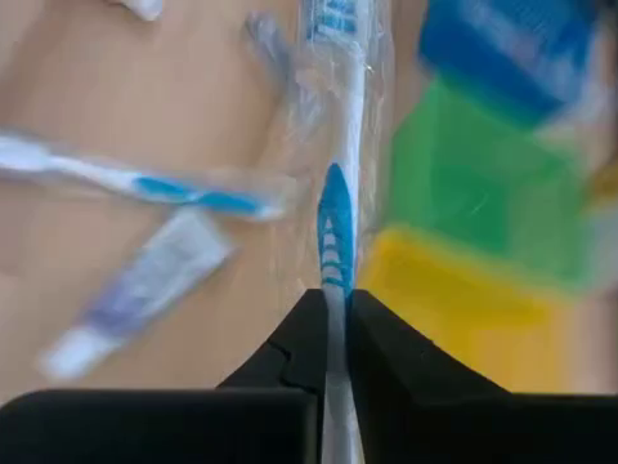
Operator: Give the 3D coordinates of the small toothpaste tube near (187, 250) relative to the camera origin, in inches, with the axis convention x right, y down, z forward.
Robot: (-2.5, 0.4, 8.9)
